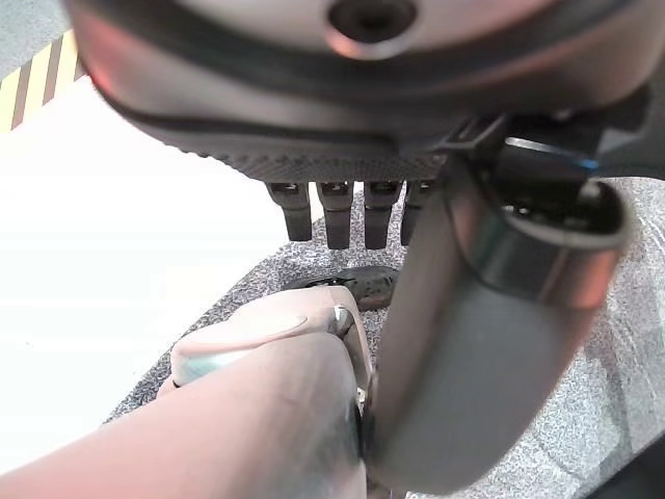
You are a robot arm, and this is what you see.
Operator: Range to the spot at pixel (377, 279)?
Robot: Around 46.8 cm
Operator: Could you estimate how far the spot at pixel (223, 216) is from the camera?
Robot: Around 48.2 cm
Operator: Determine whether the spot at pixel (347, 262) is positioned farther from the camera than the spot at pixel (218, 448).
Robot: Yes
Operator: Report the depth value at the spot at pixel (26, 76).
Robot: Around 48.2 cm
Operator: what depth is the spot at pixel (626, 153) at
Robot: Around 11.7 cm
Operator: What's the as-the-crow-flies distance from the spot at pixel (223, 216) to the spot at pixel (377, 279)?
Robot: Around 25.4 cm
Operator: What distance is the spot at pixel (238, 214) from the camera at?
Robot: Around 48.4 cm
